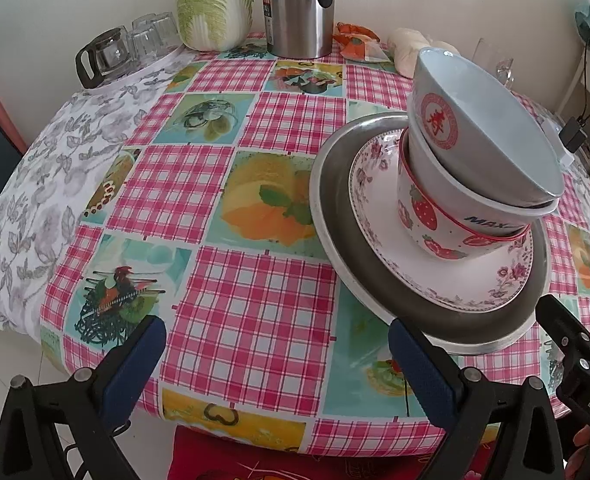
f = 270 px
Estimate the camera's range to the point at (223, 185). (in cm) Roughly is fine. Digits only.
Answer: 26
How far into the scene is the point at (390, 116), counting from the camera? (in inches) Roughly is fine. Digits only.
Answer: 9
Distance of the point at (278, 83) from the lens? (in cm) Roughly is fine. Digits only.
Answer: 35
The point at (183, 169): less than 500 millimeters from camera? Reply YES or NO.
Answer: YES
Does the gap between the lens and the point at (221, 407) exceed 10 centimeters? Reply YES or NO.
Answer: YES
